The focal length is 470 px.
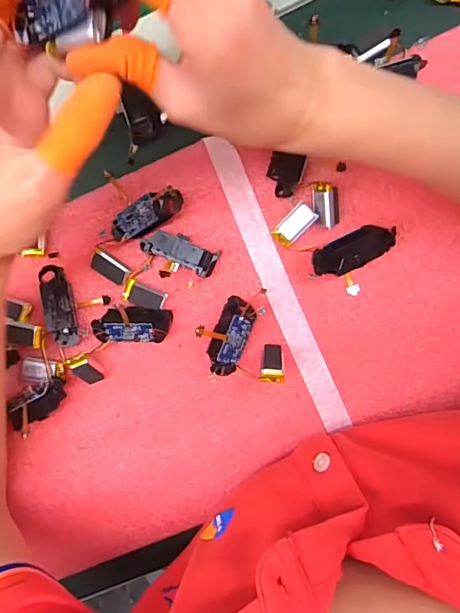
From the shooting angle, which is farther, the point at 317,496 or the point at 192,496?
the point at 192,496

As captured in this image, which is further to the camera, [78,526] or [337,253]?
[78,526]

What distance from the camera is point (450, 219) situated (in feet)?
1.098

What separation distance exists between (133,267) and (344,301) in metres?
0.155

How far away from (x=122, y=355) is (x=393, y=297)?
0.202m

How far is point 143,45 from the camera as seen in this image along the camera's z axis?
210mm

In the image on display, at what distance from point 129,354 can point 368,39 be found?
0.933ft

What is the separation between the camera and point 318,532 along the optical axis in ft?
0.750

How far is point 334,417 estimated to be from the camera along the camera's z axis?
0.343 m

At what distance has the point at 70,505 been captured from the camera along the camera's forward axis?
1.145ft

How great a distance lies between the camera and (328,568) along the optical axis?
21.8 centimetres

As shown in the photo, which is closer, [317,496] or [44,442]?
[317,496]

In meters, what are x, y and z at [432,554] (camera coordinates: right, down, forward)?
(0.088, 0.107, 0.200)

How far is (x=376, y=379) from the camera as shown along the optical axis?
341 millimetres

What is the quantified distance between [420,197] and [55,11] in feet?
0.822

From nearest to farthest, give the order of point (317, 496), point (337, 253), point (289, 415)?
point (317, 496), point (337, 253), point (289, 415)

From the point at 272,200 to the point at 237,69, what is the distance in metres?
0.149

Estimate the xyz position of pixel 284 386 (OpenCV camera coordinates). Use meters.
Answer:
(0.040, 0.059, 0.344)

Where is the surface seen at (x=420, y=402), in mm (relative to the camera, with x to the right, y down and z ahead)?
(139, 70, 341)

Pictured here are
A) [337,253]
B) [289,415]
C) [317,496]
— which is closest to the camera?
[317,496]

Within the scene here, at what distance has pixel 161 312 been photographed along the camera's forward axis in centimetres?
33.4

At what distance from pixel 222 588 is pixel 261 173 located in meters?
0.261

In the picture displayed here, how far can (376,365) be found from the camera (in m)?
0.340
